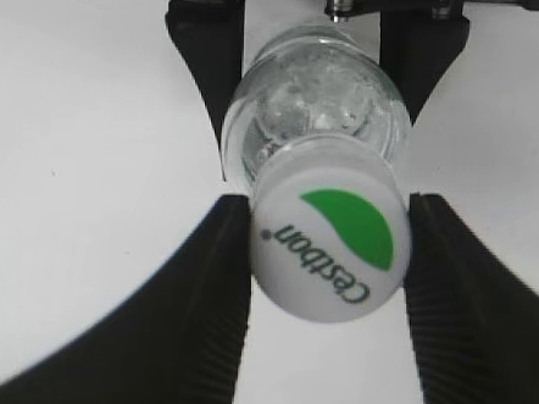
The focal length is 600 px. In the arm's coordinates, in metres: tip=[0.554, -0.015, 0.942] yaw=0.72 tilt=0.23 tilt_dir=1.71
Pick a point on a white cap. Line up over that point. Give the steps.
White cap: pixel (328, 241)
Spot straight below the gripper: (331, 241)
Gap right in the image ≈ -0.002 m
Gap up in the image ≈ 0.006 m
Image right, in the arm's axes = (cos(yaw), sin(yaw)) = (cos(0.72), sin(0.72)) = (0.752, 0.659)
Image up, in the arm's axes = (-sin(yaw), cos(yaw)) = (-0.659, 0.752)
Move = gap right * image right + gap up * image up = -0.002 * (0.752, 0.659) + 0.006 * (-0.659, 0.752) = (-0.005, 0.003) m
Goal = tip + move = (0.554, -0.015) + (-0.005, 0.003) = (0.549, -0.012) m
Length of the move = sqrt((-0.005)^2 + 0.003^2) = 0.006 m
Lined up to begin with (within 0.02 m)? 0.006 < 0.02, so yes
